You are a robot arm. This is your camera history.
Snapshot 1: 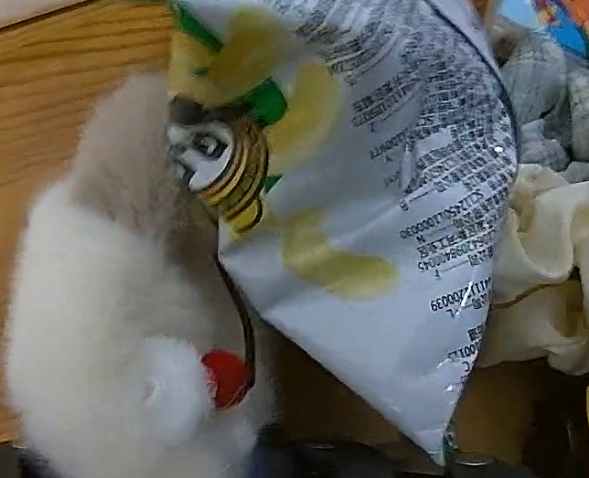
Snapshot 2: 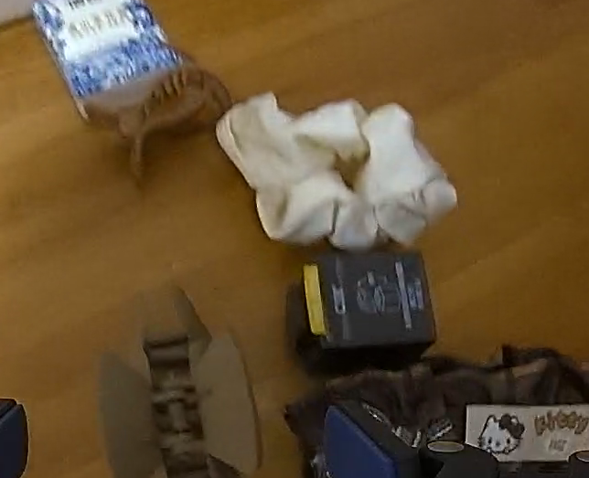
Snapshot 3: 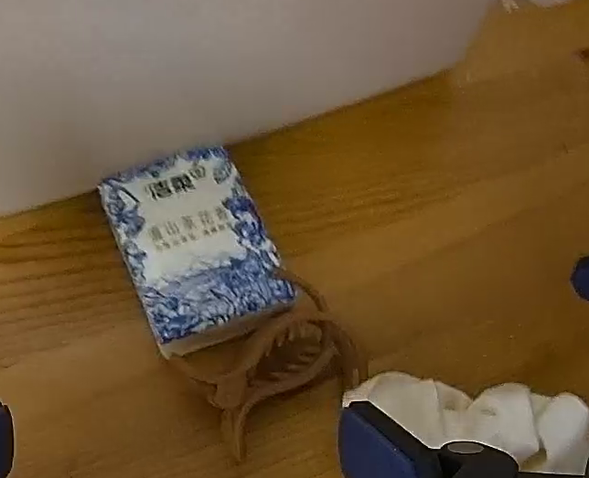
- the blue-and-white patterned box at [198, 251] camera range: 21 cm
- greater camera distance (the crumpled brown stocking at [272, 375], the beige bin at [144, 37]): the crumpled brown stocking
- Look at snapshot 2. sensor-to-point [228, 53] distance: 30 cm
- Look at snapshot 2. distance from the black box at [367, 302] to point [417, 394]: 3 cm
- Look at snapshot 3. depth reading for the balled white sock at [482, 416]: 20 cm
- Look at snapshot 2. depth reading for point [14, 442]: 12 cm
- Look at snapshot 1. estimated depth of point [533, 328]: 15 cm
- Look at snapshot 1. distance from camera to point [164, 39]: 21 cm
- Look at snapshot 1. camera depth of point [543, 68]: 18 cm
